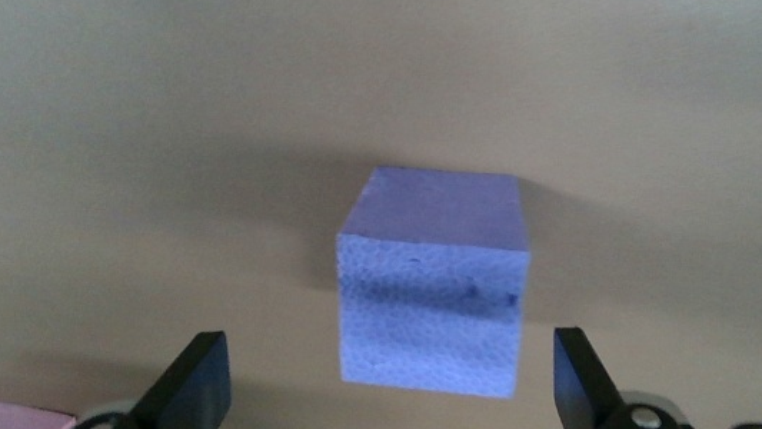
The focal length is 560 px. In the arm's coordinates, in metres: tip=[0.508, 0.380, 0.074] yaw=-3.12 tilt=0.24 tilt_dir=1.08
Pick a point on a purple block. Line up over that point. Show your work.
Purple block: pixel (432, 282)
Going straight down, the gripper lands at: (399, 312)
Gap right in the picture ≈ 0.010 m
Gap up in the picture ≈ 0.012 m
Picture right, in the arm's axes = (cos(yaw), sin(yaw)) = (cos(-3.12), sin(-3.12)) = (-1.000, -0.022)
Picture up, in the arm's axes = (-sin(yaw), cos(yaw)) = (0.022, -1.000)
Move = gap right × picture right + gap up × picture up = 0.010 × (-1.000, -0.022) + 0.012 × (0.022, -1.000) = (-0.010, -0.012) m
Target = tip + move = (0.508, 0.380) + (-0.010, -0.012) = (0.498, 0.368) m
Length of the move = √((-0.010)² + (-0.012)²) = 0.016 m
Already lined up (within 0.02 m)? 0.016 < 0.02, so yes
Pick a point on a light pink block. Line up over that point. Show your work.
Light pink block: pixel (13, 419)
Going straight down, the gripper lands at: (399, 312)
Gap right in the picture ≈ -0.219 m
Gap up in the picture ≈ -0.122 m
Picture right, in the arm's axes = (cos(yaw), sin(yaw)) = (cos(-3.12), sin(-3.12)) = (-1.000, -0.022)
Picture up, in the arm's axes = (-sin(yaw), cos(yaw)) = (0.022, -1.000)
Move = gap right × picture right + gap up × picture up = -0.219 × (-1.000, -0.022) + (-0.122) × (0.022, -1.000) = (0.216, 0.127) m
Target = tip + move = (0.508, 0.380) + (0.216, 0.127) = (0.724, 0.507) m
Length of the move = √(0.216² + 0.127²) = 0.251 m
Already lined up (within 0.02 m)? 0.251 ≥ 0.02, so no
